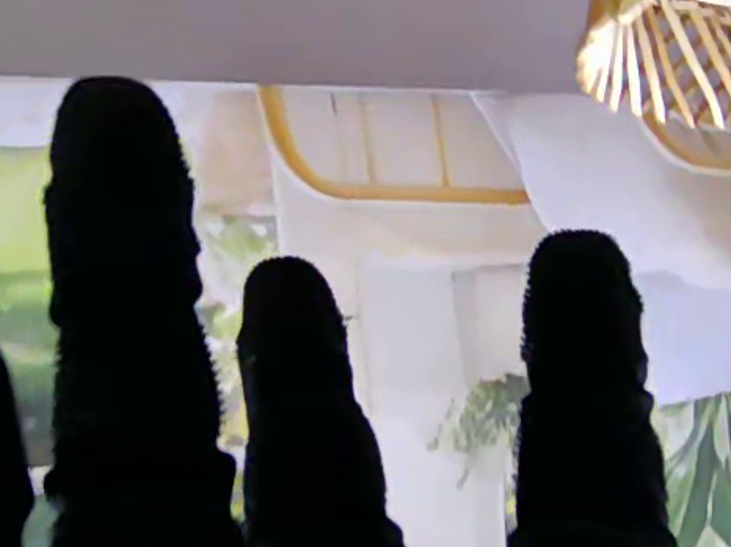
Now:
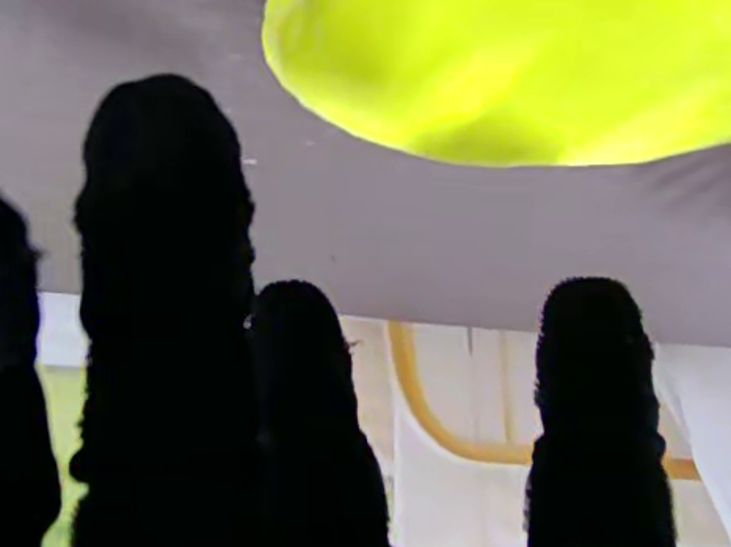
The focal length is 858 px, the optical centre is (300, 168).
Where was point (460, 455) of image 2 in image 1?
[330, 195]
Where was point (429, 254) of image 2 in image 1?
out of view
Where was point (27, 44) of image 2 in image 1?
out of view
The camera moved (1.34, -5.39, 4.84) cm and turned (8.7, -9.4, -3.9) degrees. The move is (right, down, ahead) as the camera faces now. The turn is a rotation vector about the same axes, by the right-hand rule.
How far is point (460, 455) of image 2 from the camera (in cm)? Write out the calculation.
Match in image 1: (330, 195)
Lens distortion: small
Without the rotation = (330, 195) rotated by (-8.7, 9.4, 3.9) degrees = (468, 336)
Parallax in y = 336 - 455 = -119 px
Pixels from centre = 336 - 168 = 168 px
Depth = (focal length * move down - pixels from centre * move ahead) / parallax = (858 * (-5.39) - 168 * 4.84) / (-119) = (-4624.62 - 813.12) / (-119) = -5437.74 / (-119) = 45.7 cm
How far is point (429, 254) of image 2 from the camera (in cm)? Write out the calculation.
Match in image 1: out of view, so can't triangulate
Depth ≈ 31.6 cm
